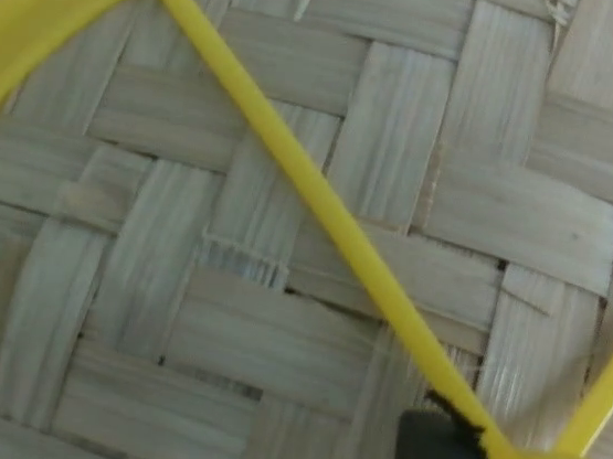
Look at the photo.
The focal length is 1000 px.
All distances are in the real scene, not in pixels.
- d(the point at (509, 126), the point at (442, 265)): 2.7cm
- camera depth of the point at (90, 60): 16.4cm
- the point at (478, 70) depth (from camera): 17.1cm
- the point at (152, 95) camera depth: 16.4cm
